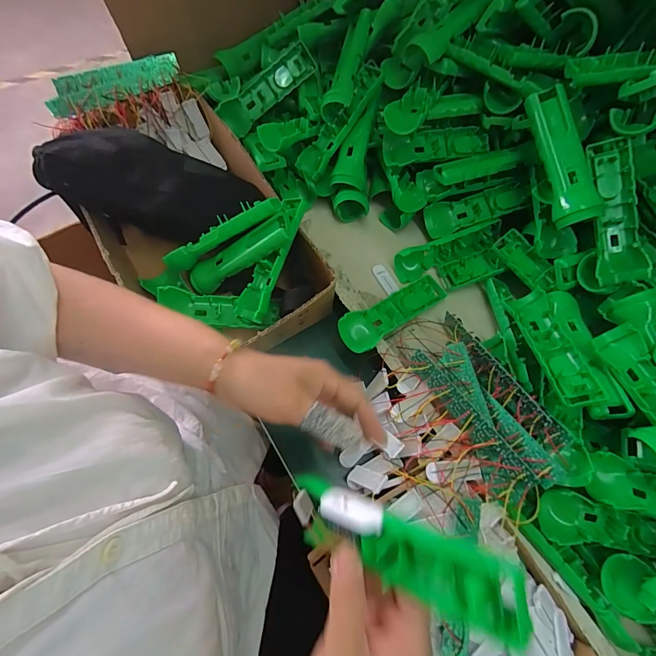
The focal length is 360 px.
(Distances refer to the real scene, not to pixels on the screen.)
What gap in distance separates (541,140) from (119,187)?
491mm

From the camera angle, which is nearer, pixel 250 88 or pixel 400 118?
pixel 400 118

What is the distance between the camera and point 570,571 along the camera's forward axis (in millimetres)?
339

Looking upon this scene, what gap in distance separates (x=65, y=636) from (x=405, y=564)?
17.4 cm

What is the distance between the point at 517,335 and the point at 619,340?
3.91 inches

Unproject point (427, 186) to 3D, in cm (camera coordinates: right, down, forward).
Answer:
(14.0, -19.8, 51.0)

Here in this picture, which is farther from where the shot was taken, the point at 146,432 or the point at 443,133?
the point at 443,133

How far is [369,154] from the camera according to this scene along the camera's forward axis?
53.7 cm

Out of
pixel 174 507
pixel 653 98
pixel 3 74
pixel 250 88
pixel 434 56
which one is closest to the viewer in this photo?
pixel 174 507

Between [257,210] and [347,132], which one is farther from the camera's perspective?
[347,132]

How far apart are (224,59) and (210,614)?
2.333 feet

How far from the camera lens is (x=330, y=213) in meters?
0.548

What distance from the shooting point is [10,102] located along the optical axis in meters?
1.272

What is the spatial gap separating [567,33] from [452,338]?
1.252 feet

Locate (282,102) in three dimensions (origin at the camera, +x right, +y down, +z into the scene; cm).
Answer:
(-7.0, -34.8, 56.0)

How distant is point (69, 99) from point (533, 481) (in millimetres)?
692

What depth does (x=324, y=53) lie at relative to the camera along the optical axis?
0.565m

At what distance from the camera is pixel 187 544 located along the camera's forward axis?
25.2cm

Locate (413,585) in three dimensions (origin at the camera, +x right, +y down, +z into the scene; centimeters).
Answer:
(5.0, 14.9, 21.1)

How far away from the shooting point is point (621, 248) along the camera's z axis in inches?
16.05

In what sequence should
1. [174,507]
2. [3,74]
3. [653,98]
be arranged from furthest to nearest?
[3,74]
[653,98]
[174,507]

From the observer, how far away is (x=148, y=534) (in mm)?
222

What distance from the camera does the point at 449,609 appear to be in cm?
19.5
